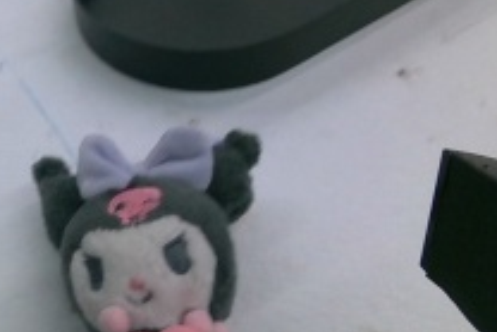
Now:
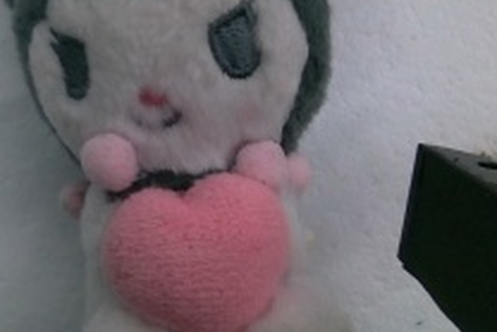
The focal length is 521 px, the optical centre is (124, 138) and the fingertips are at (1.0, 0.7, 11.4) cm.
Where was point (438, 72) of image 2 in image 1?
[323, 286]
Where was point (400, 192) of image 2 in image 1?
out of view
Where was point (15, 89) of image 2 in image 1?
[53, 303]
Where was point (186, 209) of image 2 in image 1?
out of view
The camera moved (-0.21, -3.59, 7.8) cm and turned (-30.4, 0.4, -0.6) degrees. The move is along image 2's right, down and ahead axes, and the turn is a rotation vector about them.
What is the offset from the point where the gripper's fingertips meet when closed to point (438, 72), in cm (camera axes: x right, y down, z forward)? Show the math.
Match in image 1: (323, 286)
Lens distortion: small
With the camera's turn undone = (323, 286) rotated by (30.4, -0.4, 0.6) degrees = (317, 5)
Shift in x = 317 - 438 = -121 px
Pixels from centre = 317 - 124 = 193 px
Depth = (focal length * move right - pixels from centre * move ahead) / shift = (521 * (-0.21) - 193 * 7.8) / (-121) = (-109.41 - 1505.4) / (-121) = -1614.81 / (-121) = 13.3 cm
Right of the camera = (x - centre x) * depth / focal length = (438 - 124) * 13.3 / 521 = 8.0 cm
Down from the camera = (y - centre y) * depth / focal length = (72 - 138) * 13.3 / 521 = -1.7 cm
Offset = (right, down, depth) - fingertips = (8.0, -1.7, 13.3) - (1.0, 0.7, 11.4) = (7.0, -2.4, 1.9) cm
Is that point where the fingertips would close? no
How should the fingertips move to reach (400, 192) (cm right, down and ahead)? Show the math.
Match in image 1: out of view, so can't triangulate
Estimated depth ~ 12.8 cm
Right of the camera = (x - centre x) * depth / focal length = (400 - 124) * 12.8 / 521 = 6.8 cm
Down from the camera = (y - centre y) * depth / focal length = (192 - 138) * 12.8 / 521 = 1.3 cm
Offset = (right, down, depth) - fingertips = (6.8, 1.3, 12.8) - (1.0, 0.7, 11.4) = (5.8, 0.6, 1.4) cm
Is that point where the fingertips would close? no
